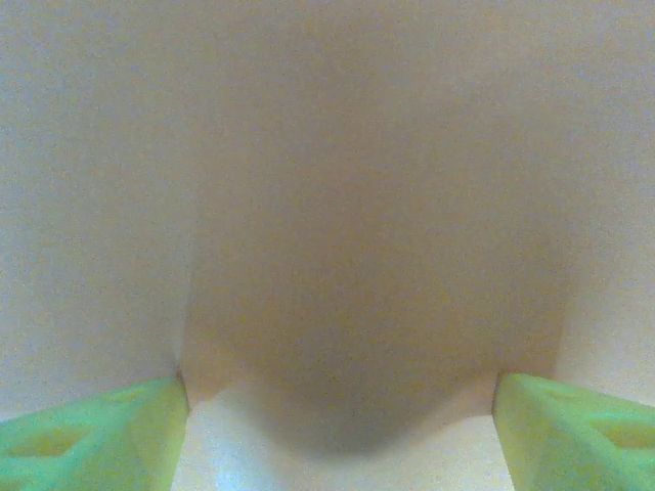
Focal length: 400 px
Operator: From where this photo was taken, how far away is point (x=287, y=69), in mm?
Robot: Estimated at 66 millimetres.
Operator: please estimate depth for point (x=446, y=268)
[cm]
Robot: I'd say 7.9 centimetres.
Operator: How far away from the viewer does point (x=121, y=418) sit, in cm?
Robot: Close to 6.9 centimetres.
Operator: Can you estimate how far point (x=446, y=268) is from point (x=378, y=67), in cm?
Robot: Roughly 4.0 centimetres in a straight line.
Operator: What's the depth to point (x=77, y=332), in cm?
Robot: The camera is 8.6 centimetres from point (x=77, y=332).
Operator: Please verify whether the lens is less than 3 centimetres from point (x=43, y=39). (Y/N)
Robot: N
